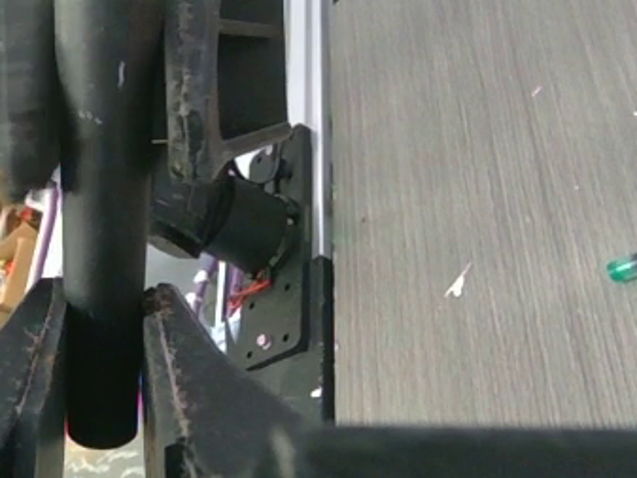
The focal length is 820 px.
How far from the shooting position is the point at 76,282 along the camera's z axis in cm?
12.2

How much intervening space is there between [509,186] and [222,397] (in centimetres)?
42.6

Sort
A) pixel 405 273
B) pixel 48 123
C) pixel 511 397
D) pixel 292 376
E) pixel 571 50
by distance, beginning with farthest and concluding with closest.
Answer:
1. pixel 292 376
2. pixel 405 273
3. pixel 571 50
4. pixel 511 397
5. pixel 48 123

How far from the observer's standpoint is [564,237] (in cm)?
45.7

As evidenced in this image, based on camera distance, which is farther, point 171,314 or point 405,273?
point 405,273

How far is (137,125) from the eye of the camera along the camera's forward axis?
11.7 cm

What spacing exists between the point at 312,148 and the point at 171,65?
54.3cm

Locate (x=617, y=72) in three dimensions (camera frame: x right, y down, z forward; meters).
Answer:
(0.152, -0.088, 0.473)

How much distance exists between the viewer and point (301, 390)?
0.562 m

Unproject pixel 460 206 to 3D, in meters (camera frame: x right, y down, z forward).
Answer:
(0.081, -0.020, 0.521)

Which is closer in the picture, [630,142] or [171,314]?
[171,314]

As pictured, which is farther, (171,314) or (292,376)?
(292,376)

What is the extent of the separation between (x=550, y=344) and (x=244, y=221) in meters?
0.239

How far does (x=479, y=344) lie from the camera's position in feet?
1.548

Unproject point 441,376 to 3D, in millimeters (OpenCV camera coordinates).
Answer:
(64, 75, 483)

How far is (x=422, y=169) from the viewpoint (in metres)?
0.560

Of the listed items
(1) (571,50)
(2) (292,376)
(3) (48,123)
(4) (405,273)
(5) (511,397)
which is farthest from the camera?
(2) (292,376)

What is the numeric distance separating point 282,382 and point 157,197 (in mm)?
154

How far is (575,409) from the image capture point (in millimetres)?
415

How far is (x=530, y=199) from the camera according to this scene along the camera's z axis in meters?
0.484

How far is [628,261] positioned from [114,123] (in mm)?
344

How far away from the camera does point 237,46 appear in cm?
17.4

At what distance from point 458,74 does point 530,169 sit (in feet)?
0.355
